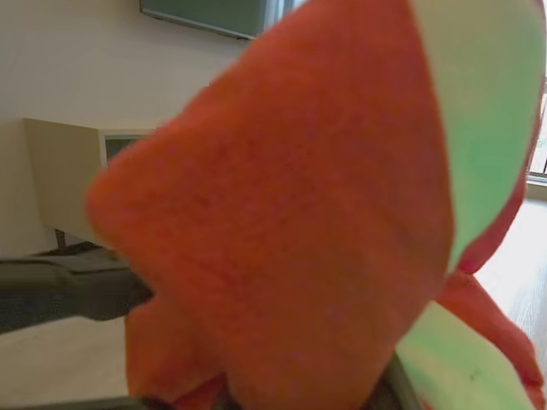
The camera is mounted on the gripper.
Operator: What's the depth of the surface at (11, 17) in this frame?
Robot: 1.33 meters
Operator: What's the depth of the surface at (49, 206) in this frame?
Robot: 1.47 meters
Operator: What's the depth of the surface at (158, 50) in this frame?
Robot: 1.73 meters
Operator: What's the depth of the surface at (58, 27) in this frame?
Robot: 1.43 meters
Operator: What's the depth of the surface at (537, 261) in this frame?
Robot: 1.71 meters
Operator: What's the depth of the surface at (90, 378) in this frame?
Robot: 0.92 meters
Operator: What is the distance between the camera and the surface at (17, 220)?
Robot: 1.47 meters
